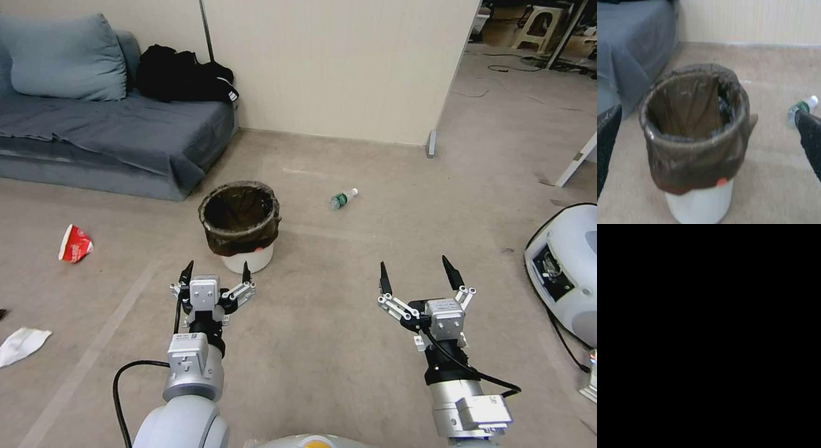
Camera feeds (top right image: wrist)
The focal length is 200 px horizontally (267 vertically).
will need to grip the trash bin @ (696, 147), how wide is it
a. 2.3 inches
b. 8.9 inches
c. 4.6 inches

b

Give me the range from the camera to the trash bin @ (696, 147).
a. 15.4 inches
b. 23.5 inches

a

